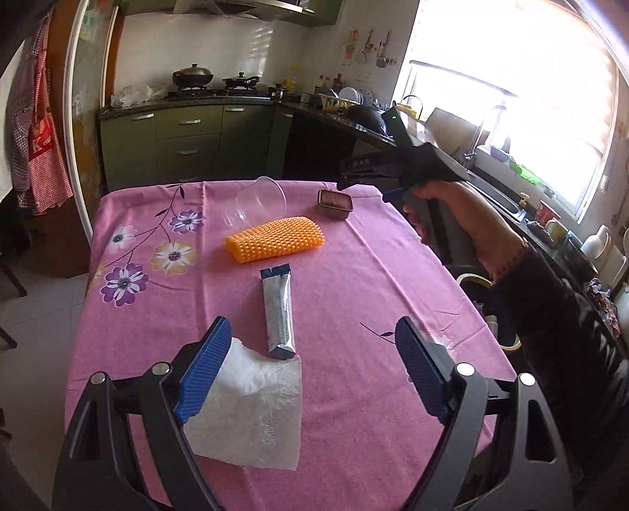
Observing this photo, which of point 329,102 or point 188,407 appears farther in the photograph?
point 329,102

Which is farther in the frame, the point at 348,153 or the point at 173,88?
the point at 173,88

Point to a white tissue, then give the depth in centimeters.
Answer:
[256,405], 14.9 centimeters

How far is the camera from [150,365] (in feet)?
0.604

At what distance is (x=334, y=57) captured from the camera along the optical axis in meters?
1.532

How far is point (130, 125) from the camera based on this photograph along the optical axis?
3.371 feet

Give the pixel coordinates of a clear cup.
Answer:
[256, 201]

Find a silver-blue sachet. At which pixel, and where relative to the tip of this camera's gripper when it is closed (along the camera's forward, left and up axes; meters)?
[279,311], offset (0.114, 0.033, -0.021)

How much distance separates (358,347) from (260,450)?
163 mm

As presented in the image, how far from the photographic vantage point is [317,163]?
1.324 metres

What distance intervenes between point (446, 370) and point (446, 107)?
1.665 metres

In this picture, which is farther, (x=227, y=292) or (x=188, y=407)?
(x=227, y=292)

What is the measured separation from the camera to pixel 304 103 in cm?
164.6

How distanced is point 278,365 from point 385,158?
0.797 feet

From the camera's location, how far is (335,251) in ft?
1.260

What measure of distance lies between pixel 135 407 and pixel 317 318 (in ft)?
0.772

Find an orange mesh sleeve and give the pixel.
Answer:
(275, 240)

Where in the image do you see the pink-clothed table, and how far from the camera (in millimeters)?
(157, 315), 229 millimeters

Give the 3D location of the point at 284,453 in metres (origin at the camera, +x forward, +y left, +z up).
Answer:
(0.126, 0.019, -0.136)

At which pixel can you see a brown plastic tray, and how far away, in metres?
[335, 203], 0.463 metres

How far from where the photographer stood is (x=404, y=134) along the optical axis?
0.765 feet

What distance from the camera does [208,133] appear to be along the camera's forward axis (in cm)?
139.9

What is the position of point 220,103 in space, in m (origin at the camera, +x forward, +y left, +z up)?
(1.309, 0.617, 1.036)
